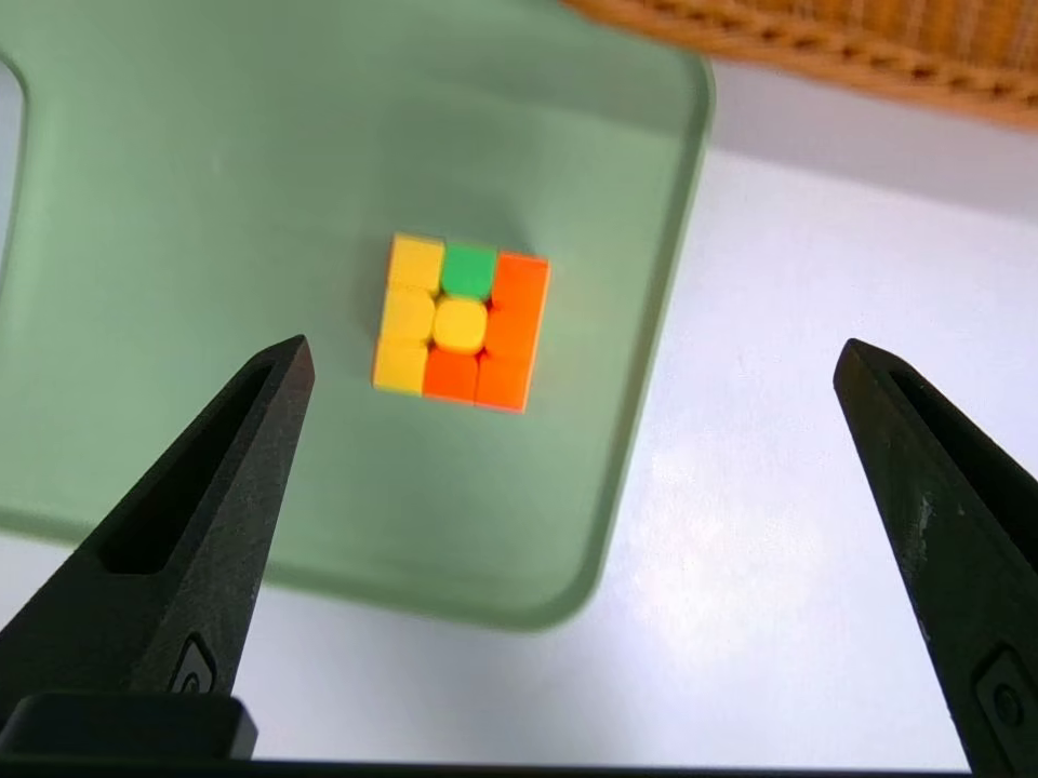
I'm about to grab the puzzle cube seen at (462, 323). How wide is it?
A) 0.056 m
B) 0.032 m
A)
